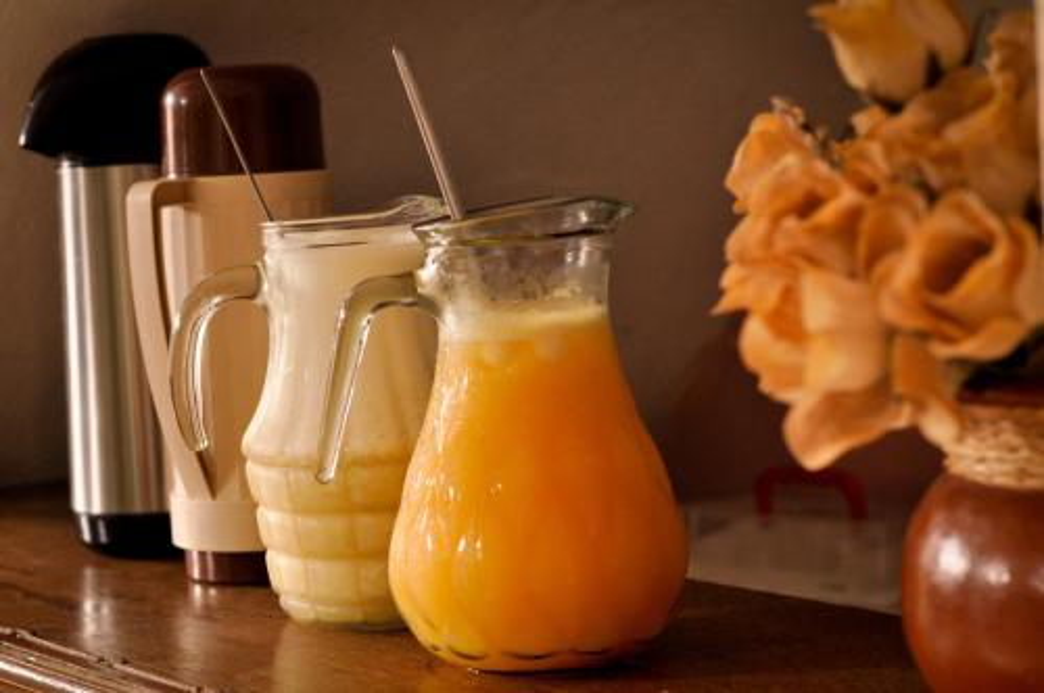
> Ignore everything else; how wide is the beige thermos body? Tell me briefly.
I'd put it at 13 cm.
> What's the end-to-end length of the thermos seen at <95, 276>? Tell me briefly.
35 cm, roughly.
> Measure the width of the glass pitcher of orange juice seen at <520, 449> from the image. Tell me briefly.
17 cm, roughly.
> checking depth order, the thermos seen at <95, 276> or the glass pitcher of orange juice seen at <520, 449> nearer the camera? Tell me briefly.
The closer one is the glass pitcher of orange juice.
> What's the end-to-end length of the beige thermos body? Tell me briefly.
Around 32 cm long.
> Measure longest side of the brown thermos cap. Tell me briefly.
10 cm.
